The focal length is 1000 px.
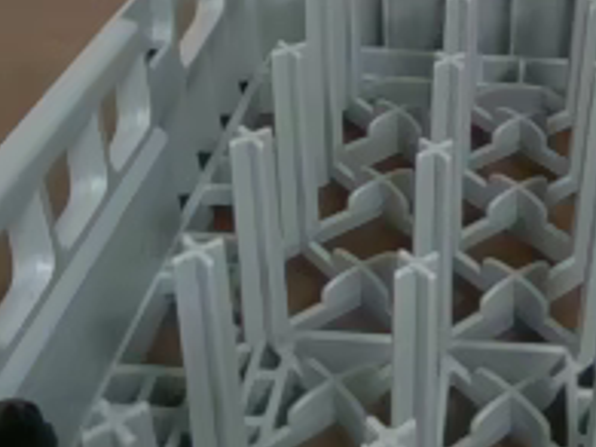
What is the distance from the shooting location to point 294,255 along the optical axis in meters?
0.376

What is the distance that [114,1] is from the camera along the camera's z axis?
593mm

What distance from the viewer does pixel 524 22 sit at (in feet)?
1.513

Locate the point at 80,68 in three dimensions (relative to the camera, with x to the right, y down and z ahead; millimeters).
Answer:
(-63, -47, 313)

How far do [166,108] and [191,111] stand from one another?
26 millimetres

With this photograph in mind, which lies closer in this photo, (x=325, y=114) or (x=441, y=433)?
(x=441, y=433)

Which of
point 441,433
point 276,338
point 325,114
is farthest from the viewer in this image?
point 325,114

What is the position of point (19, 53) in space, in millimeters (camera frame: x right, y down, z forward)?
(-139, -89, 545)

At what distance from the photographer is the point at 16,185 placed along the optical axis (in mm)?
270

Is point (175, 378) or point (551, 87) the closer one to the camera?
point (175, 378)

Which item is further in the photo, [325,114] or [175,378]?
[325,114]

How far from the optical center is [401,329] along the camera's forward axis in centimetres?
25.2

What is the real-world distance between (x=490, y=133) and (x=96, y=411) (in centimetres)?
20.7

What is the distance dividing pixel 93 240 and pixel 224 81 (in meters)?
0.143

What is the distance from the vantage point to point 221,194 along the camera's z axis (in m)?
0.407

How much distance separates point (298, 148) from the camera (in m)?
0.355

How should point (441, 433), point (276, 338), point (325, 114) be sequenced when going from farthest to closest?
point (325, 114), point (276, 338), point (441, 433)

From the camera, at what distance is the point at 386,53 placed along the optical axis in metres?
0.476

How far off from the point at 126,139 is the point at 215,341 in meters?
0.105

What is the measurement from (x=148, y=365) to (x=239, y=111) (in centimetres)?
15.2

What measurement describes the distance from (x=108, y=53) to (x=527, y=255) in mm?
162

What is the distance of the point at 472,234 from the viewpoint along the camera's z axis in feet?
1.194

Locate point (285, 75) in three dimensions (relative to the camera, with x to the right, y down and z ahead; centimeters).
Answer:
(-0.3, -4.9, 33.6)
